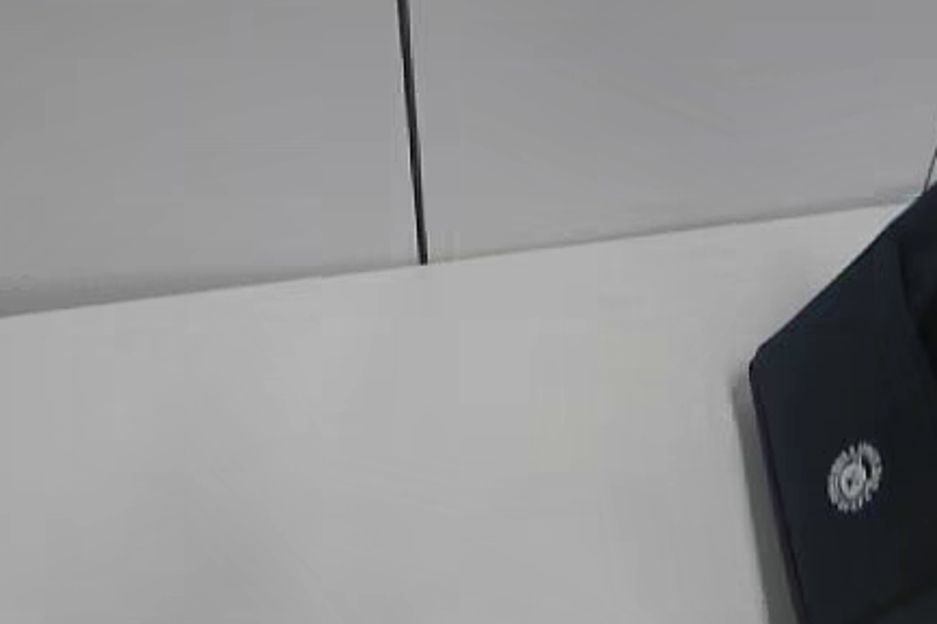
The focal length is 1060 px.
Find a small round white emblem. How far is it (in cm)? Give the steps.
Position in the image: (856, 473)
Edges: (834, 504), (875, 449)
Span in the image = √((875 − 834)² + (504 − 449)²) = 69 px
Real span ≈ 3.6 cm
Distance from the camera = focal length × real span / span in the image = 1060 × 3.6 / 69 = 55.3 cm
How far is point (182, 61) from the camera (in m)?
0.603
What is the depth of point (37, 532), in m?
0.620
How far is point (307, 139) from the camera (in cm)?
65.8
